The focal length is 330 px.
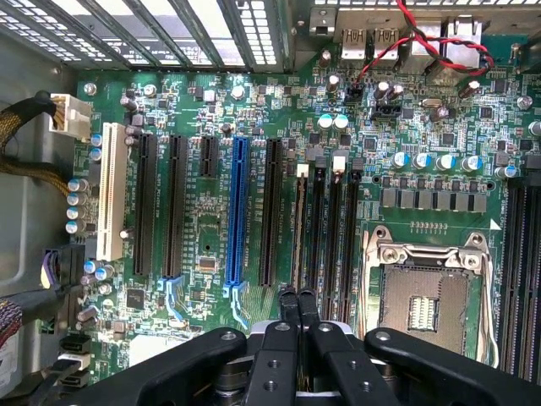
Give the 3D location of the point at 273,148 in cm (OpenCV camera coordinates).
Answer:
(0.2, -3.5, 20.1)

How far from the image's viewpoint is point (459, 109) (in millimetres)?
197

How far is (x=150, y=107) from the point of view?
216 mm

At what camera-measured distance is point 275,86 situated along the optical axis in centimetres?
20.8

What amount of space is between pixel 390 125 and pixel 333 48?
5.8 cm

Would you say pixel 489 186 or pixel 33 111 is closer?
pixel 33 111

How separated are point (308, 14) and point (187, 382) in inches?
7.02

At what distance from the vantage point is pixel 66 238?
0.731ft

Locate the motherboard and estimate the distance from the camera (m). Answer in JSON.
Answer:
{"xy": [212, 127], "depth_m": 0.213}

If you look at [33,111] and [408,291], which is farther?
[408,291]

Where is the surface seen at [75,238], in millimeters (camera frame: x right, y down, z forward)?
(-130, 21, 221)

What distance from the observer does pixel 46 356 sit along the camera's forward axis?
21.8cm

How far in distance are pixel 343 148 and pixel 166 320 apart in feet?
0.519

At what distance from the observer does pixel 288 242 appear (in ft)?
0.683

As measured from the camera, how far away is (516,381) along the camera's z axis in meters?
0.078

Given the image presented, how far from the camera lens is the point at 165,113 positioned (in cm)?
21.6

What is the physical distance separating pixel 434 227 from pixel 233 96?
14.7 centimetres
